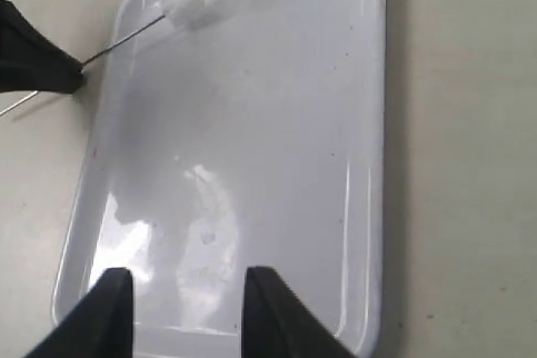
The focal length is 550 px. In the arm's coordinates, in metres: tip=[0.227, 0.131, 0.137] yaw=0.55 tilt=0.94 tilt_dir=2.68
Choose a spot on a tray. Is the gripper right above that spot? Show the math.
Tray: at (236, 147)
Where the gripper would land: (387, 351)
Gap right in the picture ≈ -0.072 m
Gap up in the picture ≈ 0.112 m
Picture right, in the arm's axes = (cos(yaw), sin(yaw)) = (cos(0.55), sin(0.55)) = (0.853, 0.523)
Picture up, in the arm's axes = (-sin(yaw), cos(yaw)) = (-0.523, 0.853)
Move = gap right * picture right + gap up * picture up = -0.072 * (0.853, 0.523) + 0.112 * (-0.523, 0.853) = (-0.120, 0.058) m
New position = tip + move = (0.227, 0.131) + (-0.120, 0.058) = (0.107, 0.189) m
Length of the move = sqrt((-0.120)^2 + 0.058^2) = 0.133 m
Lined up (within 0.02 m)? 0.133 >= 0.02, so no
